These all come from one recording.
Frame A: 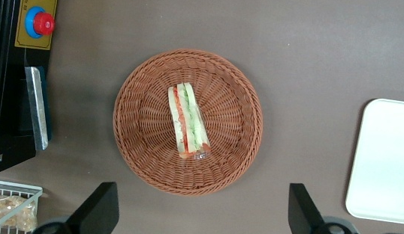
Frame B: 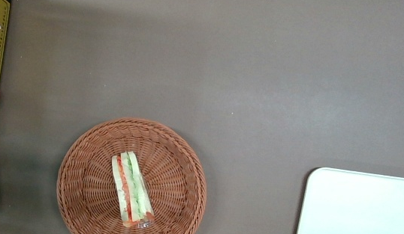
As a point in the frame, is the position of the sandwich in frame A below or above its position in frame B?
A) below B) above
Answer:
B
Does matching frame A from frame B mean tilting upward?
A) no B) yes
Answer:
A
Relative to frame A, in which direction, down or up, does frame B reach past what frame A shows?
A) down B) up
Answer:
B
